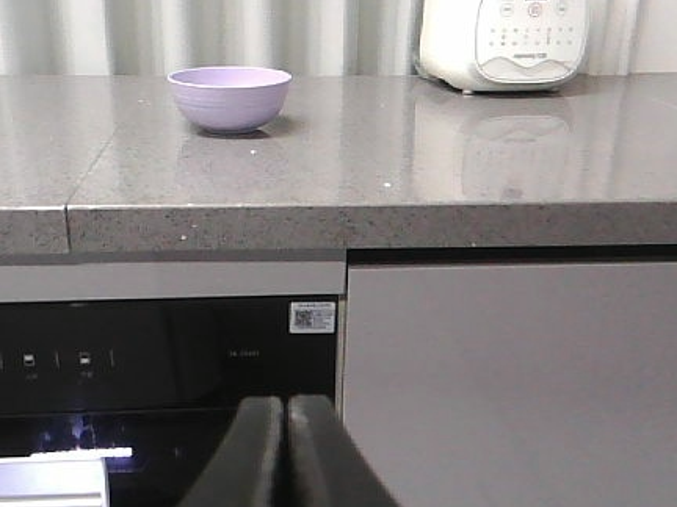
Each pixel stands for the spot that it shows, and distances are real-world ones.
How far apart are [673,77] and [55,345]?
1.00 meters

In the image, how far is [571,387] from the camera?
72.5cm

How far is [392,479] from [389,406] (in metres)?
0.08

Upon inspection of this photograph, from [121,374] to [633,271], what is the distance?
1.470ft

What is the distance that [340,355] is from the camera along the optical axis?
68.9cm

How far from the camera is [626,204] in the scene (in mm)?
648

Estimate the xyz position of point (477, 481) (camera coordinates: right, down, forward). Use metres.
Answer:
(0.132, 0.218, 0.757)

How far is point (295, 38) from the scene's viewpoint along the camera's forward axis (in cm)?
122.1

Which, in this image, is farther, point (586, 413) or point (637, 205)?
point (586, 413)

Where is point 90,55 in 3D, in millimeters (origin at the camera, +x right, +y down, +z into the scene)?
(-378, -302, 1170)

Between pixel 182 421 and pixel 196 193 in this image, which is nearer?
pixel 196 193

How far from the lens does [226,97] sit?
0.78 meters

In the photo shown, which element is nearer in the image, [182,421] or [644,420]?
[182,421]

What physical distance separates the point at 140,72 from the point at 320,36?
286 mm

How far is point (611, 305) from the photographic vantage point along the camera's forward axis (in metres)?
0.69

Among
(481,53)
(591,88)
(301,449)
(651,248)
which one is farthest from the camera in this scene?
(591,88)

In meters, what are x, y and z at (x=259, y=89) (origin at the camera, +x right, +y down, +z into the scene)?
(-0.080, -0.166, 0.786)

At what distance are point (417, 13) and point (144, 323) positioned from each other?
0.75 metres

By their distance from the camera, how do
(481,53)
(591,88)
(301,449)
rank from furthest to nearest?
(591,88)
(481,53)
(301,449)

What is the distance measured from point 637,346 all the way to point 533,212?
0.17 metres

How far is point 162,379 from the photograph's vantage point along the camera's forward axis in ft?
2.22

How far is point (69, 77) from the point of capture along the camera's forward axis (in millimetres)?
1143

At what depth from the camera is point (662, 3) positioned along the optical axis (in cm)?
122.8
